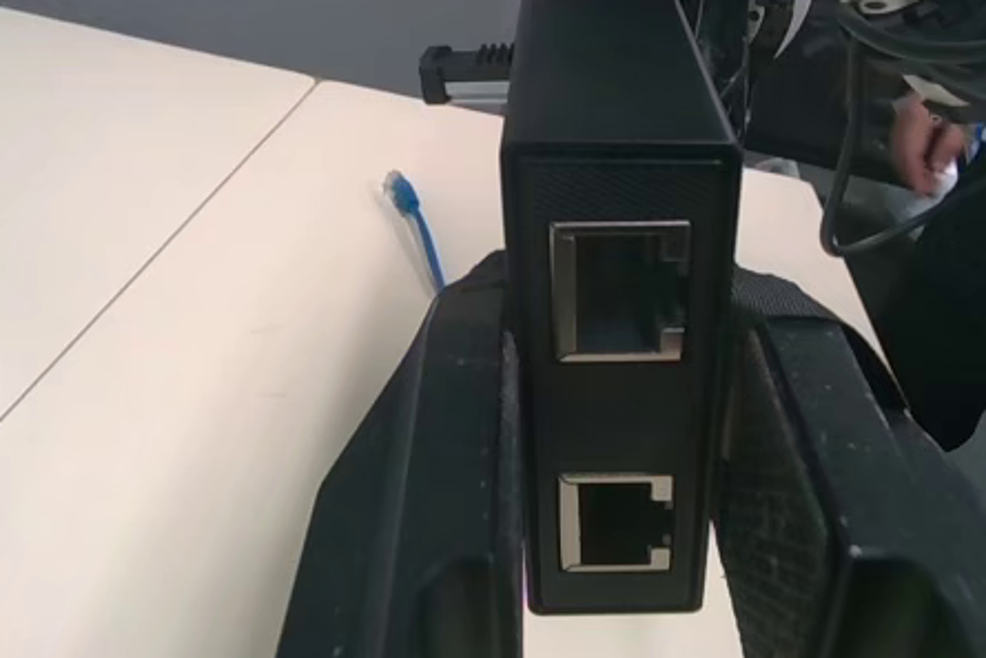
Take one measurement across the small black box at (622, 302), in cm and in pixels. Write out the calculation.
Physical span ≈ 1.9 cm
Edges: (512, 302), (727, 302)
Apparent span = 727 − 512 = 215 px
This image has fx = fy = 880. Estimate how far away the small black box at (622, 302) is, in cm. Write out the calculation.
Distance from the camera = focal length × physical span ÷ apparent span = 880 × 1.9 ÷ 215 = 7.8 cm
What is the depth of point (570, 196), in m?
0.07
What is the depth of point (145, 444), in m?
0.33
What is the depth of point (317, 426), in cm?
35.2
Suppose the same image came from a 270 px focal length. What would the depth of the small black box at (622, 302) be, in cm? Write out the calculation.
Distance from the camera = focal length × physical span ÷ apparent span = 270 × 1.9 ÷ 215 = 2.4 cm
